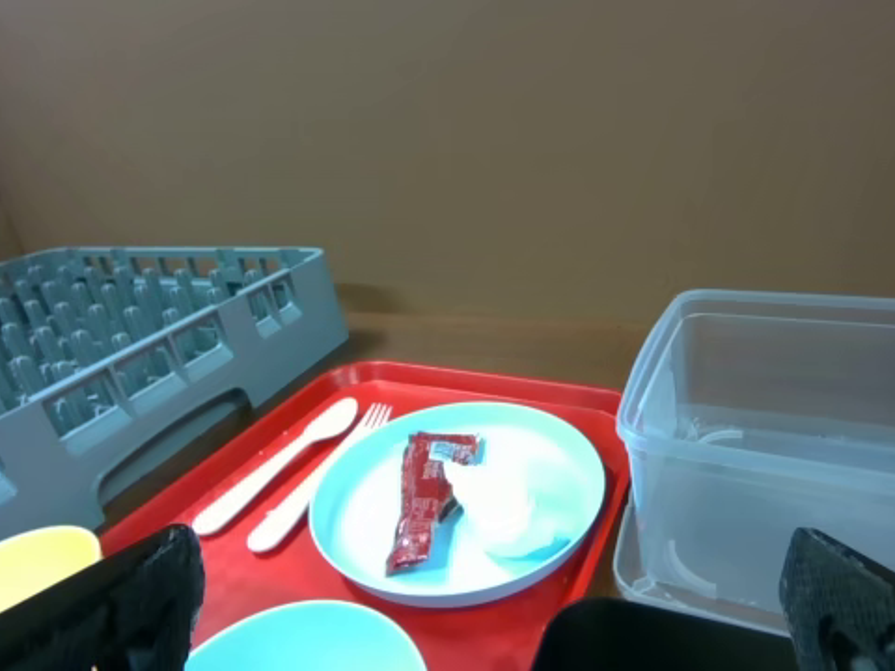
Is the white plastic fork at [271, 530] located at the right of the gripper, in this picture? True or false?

false

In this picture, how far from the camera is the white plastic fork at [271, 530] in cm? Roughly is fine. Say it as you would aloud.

thirty-eight centimetres

